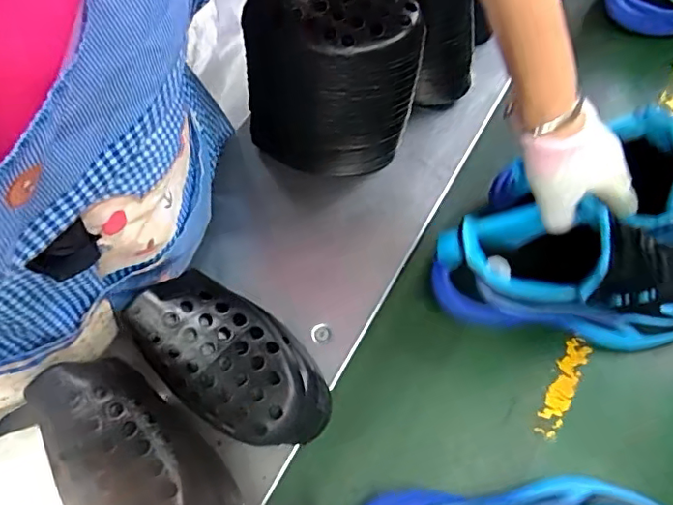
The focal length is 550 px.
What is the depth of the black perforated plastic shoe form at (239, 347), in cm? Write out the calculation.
Endpoints: (153, 285), (309, 442)
Physical span: about 16.0 cm
Span in the image = sqrt((309 - 153)^2 + (442 - 285)^2) = 221 px
Distance from the camera = focal length * physical span / span in the image = 550 * 16.0 / 221 = 39.8 cm
